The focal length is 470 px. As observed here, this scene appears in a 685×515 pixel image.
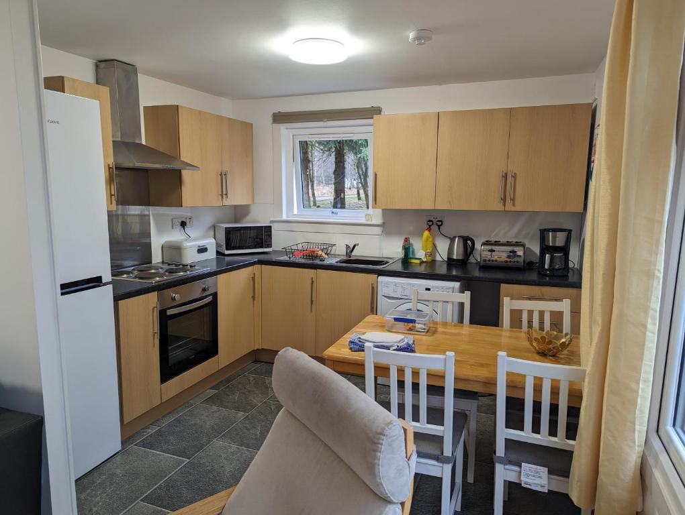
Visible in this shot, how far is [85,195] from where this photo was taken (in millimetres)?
2338

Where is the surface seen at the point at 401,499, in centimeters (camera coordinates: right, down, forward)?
(15, 60, 115)

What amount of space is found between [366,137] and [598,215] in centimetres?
287

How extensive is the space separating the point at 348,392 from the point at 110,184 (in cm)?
219

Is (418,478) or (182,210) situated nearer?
(418,478)

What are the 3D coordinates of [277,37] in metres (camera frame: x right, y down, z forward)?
(-0.38, -1.28, 2.71)

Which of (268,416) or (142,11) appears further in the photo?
(268,416)

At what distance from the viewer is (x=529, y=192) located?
3434mm

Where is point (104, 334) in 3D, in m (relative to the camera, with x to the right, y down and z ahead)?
(-1.27, 0.41, 2.48)

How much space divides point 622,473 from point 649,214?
82 centimetres

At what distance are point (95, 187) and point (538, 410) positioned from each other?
2.48 meters

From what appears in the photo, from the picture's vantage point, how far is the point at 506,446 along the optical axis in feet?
6.28

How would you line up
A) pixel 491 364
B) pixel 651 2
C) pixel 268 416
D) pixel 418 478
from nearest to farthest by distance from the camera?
1. pixel 651 2
2. pixel 491 364
3. pixel 418 478
4. pixel 268 416

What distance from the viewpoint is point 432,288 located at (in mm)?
3402

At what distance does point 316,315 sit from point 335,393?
2.54 metres

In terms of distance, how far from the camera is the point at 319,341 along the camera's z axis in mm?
3881

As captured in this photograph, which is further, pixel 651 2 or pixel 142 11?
pixel 142 11

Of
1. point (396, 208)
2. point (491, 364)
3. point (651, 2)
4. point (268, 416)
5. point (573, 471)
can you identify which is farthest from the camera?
point (396, 208)

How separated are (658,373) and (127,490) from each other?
7.93 ft

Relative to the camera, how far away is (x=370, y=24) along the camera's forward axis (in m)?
2.49

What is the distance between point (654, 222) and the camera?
1.37 meters

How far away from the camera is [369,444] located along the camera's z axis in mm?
1137

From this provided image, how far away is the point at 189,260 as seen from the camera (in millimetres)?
3676
